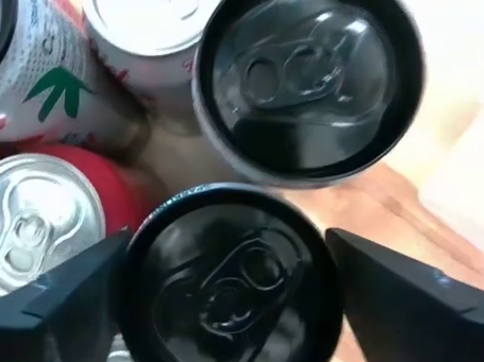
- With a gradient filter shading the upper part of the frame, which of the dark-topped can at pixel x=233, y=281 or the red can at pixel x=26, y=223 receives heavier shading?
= the red can
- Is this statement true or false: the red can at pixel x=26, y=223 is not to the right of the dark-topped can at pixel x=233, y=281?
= true
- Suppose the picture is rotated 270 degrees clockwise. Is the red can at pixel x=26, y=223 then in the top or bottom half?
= bottom
